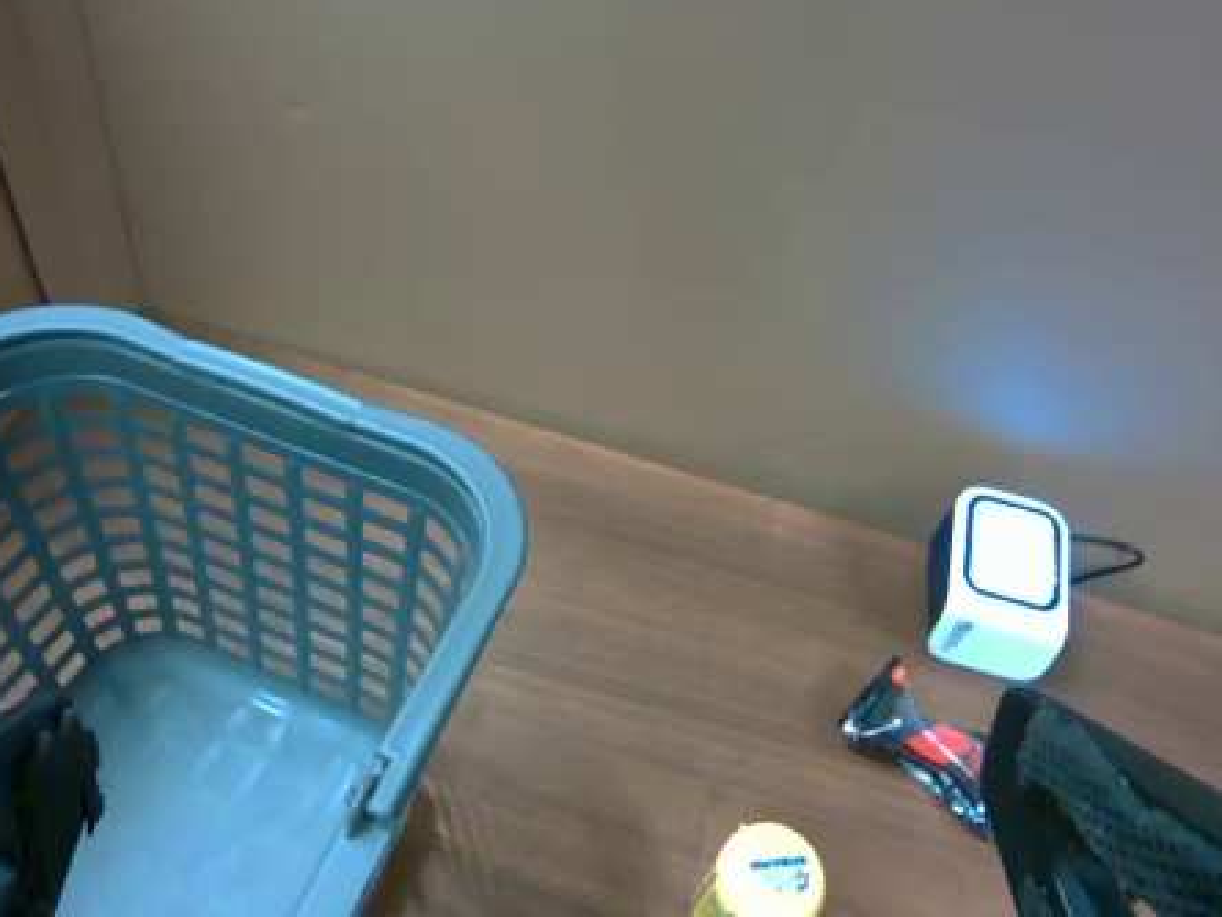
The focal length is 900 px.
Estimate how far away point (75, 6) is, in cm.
70.6
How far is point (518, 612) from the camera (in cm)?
68.9
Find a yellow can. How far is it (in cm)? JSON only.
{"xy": [749, 874], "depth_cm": 47.5}
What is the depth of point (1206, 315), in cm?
59.4
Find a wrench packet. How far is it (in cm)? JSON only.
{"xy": [898, 736], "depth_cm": 61.9}
